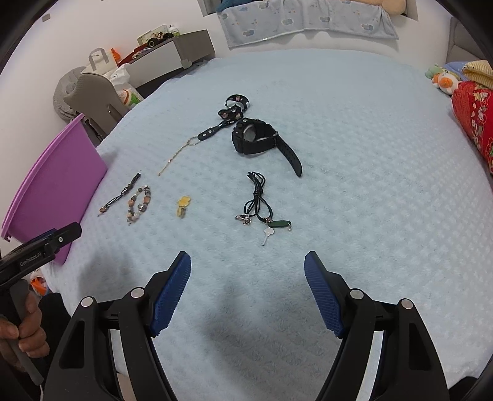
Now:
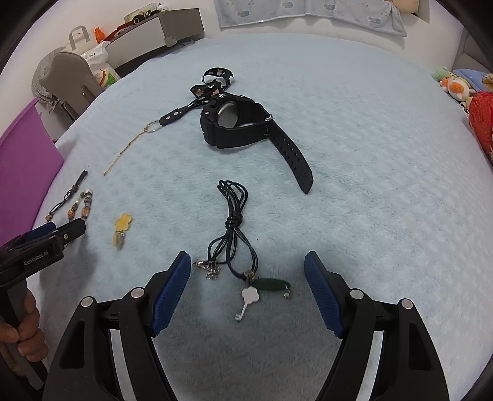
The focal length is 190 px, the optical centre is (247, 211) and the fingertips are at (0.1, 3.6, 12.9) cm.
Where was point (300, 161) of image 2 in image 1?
[295, 159]
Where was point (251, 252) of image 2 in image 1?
[268, 208]
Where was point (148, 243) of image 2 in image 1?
[204, 210]
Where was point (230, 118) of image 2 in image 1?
[251, 134]
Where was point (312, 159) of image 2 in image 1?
[303, 158]
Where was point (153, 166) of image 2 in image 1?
[200, 167]
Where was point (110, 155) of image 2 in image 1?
[160, 161]
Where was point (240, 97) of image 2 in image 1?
[256, 121]
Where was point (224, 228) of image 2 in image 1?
[252, 196]
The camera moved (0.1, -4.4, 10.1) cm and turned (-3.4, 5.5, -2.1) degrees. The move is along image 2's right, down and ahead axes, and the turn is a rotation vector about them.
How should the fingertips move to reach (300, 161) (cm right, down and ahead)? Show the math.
Same point in image 1: (295, 159)
Lens distortion: small
Without the rotation = (295, 159) rotated by (3.4, -5.5, 2.1) degrees = (279, 149)
Shift in x = 279 − 300 = -21 px
Pixels from centre = 279 − 247 = 32 px
Depth = (focal length × move right − pixels from centre × move ahead) ÷ shift = (190 × 0.1 − 32 × 10.1) ÷ (-21) = (19 − 323.2) ÷ (-21) = -304.2 ÷ (-21) = 14.5 cm
Right of the camera ≈ 4.3 cm
Down from the camera ≈ -4.0 cm
From the fingertips = (right, down, depth) − fingertips = (4.3, -4.0, 14.5) − (0.1, 3.6, 12.9) = (4.2, -7.6, 1.6) cm
Between the fingers? no
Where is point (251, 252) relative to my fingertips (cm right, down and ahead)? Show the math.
Same point in image 1: (268, 208)
Lens distortion: small
Without the rotation = (268, 208) rotated by (3.4, -5.5, 2.1) degrees = (250, 197)
Shift in y = 197 − 252 = -55 px
Pixels from centre = 197 − 211 = -14 px
Depth = (focal length × move down − pixels from centre × move ahead) ÷ shift = (190 × (-4.4) − (-14) × 10.1) ÷ (-55) = (-836 − (-141.4)) ÷ (-55) = -694.6 ÷ (-55) = 12.6 cm
Right of the camera = (x − centre x) × depth ÷ focal length = (251 − 247) × 12.6 ÷ 190 = 0.3 cm
Down from the camera = (y − centre y) × depth ÷ focal length = (252 − 211) × 12.6 ÷ 190 = 2.7 cm
From the fingertips = (right, down, depth) − fingertips = (0.3, 2.7, 12.6) − (0.1, 3.6, 12.9) = (0.2, -0.9, -0.3) cm
Between the fingers? yes
